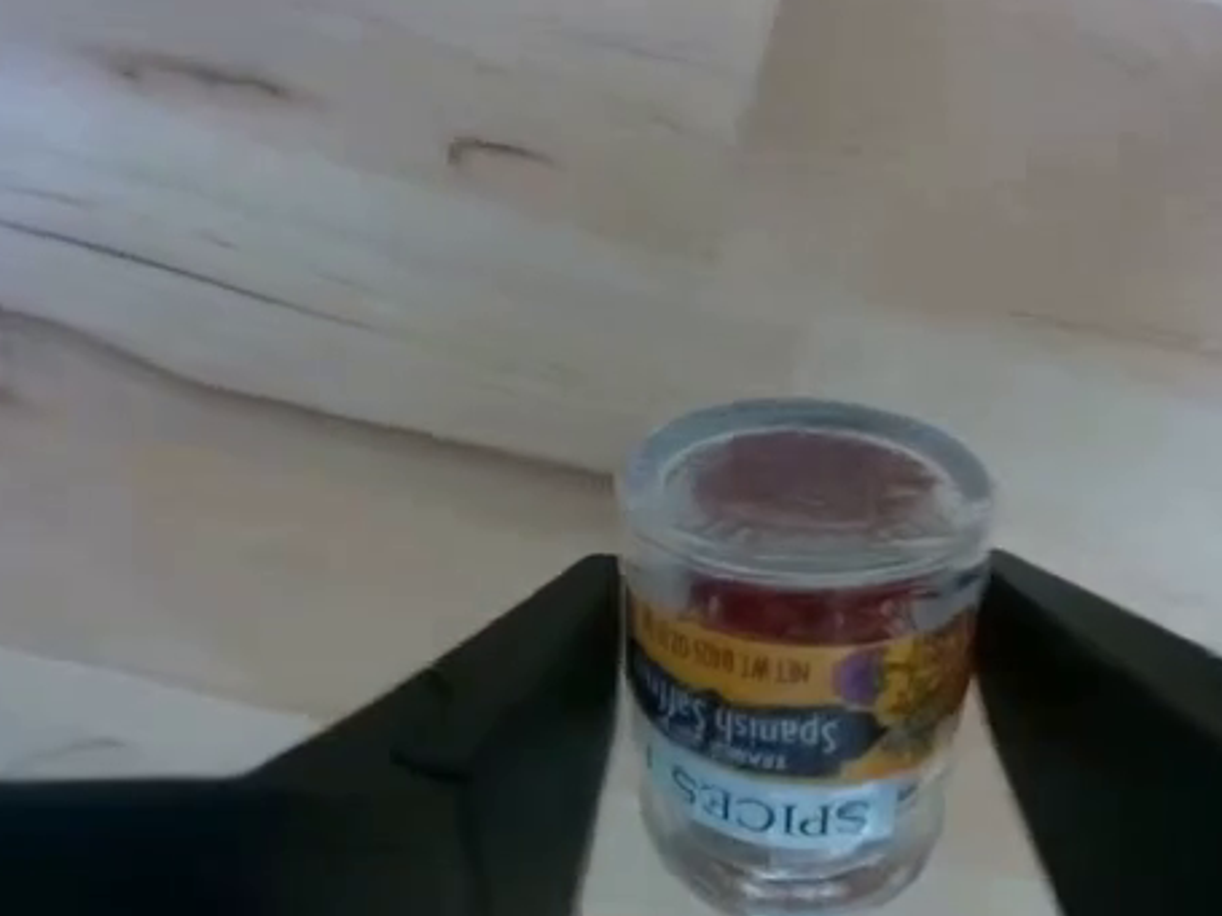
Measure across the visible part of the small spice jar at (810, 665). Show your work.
True size ≈ 3.7 cm
Edge pixels: (623, 670), (970, 661)
Size in the image = √((970 − 623)² + (670 − 661)²) = 347 px
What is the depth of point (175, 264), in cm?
11.4
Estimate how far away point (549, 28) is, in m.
0.102
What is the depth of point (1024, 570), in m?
0.102
